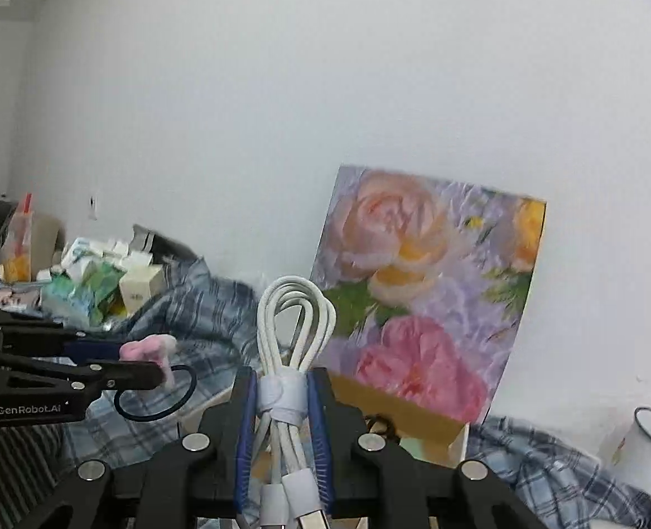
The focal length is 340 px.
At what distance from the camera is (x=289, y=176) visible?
0.554m

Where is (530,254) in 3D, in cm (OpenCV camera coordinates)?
(24.7, -1.6, 35.8)

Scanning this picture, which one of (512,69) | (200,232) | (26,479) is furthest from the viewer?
(200,232)

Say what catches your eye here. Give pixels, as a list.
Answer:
- bundled white cable (287, 362)

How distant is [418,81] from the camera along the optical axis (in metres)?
0.437

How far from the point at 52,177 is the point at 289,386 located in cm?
162.2

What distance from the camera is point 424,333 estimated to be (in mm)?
411

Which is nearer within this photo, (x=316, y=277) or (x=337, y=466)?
(x=337, y=466)

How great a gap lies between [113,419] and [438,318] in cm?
39.3

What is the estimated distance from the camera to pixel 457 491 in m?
0.060

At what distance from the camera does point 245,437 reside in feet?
0.252

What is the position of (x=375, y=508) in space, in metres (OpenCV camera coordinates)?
(0.013, 0.052, 0.060)

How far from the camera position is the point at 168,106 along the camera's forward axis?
69.3 centimetres

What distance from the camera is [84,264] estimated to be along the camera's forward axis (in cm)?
41.8

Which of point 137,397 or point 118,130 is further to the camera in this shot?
point 118,130

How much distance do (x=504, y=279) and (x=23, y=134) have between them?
8.446ft

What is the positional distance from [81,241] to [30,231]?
0.130 m

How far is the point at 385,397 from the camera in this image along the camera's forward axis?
36.4 cm
